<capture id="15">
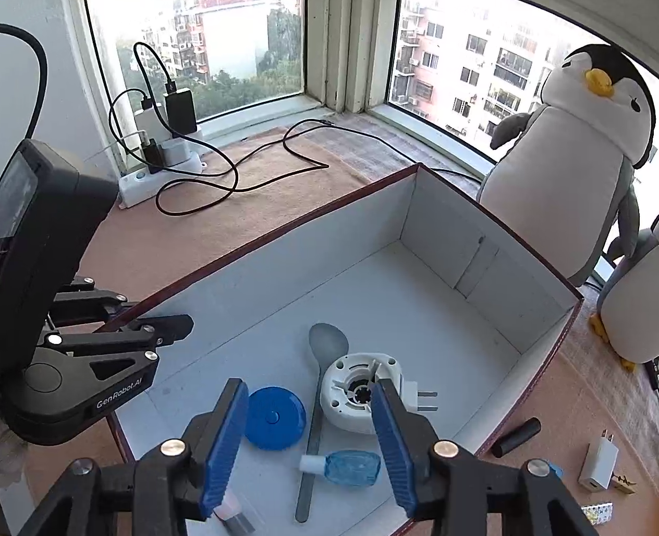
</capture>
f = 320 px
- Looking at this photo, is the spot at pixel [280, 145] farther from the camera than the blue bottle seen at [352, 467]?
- Yes.
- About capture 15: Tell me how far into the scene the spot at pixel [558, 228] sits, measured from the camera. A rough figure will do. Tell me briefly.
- I'd estimate 29 centimetres.
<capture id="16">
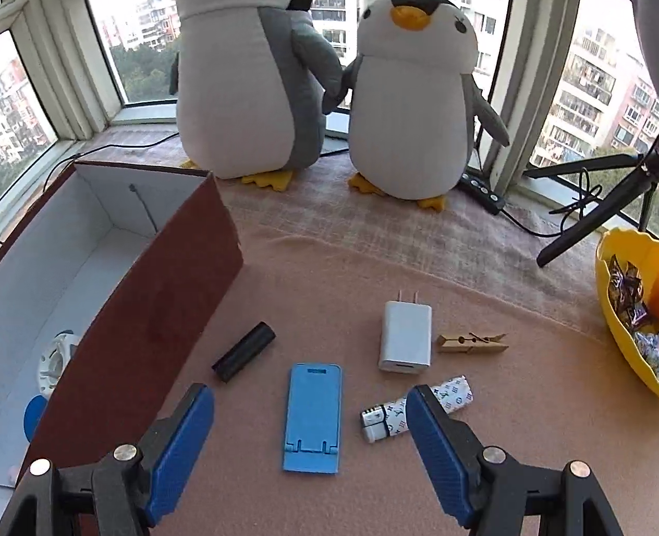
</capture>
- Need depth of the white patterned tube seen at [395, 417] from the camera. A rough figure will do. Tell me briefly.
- About 20 centimetres.
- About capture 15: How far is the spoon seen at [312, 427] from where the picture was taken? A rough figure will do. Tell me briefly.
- It's roughly 22 centimetres from the lens.
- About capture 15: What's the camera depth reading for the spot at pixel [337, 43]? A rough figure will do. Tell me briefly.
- It's 48 centimetres away.
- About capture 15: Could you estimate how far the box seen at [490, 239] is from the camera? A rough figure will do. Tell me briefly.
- 26 centimetres, roughly.
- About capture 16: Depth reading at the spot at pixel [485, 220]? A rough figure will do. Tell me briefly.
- It's roughly 32 centimetres from the lens.
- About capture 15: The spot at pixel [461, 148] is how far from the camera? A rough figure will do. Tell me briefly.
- I'd estimate 50 centimetres.
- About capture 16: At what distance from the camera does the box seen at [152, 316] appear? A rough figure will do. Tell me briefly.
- 18 centimetres.
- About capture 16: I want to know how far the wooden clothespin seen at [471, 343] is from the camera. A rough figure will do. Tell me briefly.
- Around 23 centimetres.
